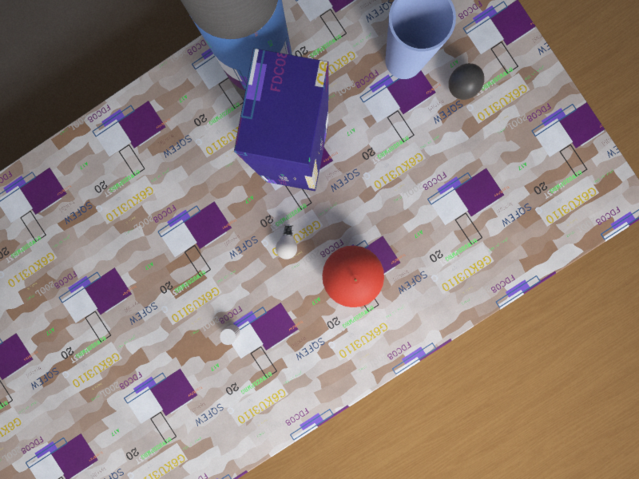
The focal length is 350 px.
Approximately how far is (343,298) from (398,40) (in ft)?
0.971

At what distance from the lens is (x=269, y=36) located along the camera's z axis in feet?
1.104

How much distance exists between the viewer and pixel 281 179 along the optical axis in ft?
1.370

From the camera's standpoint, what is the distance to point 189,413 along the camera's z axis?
476mm

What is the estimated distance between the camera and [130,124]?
18.78 inches

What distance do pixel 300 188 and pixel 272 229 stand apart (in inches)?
2.68

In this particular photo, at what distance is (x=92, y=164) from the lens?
1.569ft

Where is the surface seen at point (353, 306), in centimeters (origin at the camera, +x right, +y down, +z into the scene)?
(4.1, 8.0, 41.7)

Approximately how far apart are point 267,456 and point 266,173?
380mm

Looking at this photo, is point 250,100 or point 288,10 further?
point 288,10

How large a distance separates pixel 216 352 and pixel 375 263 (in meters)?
0.252

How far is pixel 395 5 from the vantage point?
38.3 centimetres

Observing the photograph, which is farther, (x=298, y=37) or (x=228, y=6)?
(x=298, y=37)

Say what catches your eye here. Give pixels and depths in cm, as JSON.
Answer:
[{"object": "box", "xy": [284, 118], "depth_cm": 30.4}, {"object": "cup", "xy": [418, 33], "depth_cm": 44.4}, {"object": "bulb", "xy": [287, 243], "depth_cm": 44.5}, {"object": "ball", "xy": [466, 81], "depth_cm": 42.6}]

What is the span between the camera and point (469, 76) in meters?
0.424

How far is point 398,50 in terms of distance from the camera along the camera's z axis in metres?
0.396

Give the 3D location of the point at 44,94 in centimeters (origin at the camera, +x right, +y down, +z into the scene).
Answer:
(-48.1, -25.3, 60.5)

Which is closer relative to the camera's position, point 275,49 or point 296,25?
point 275,49
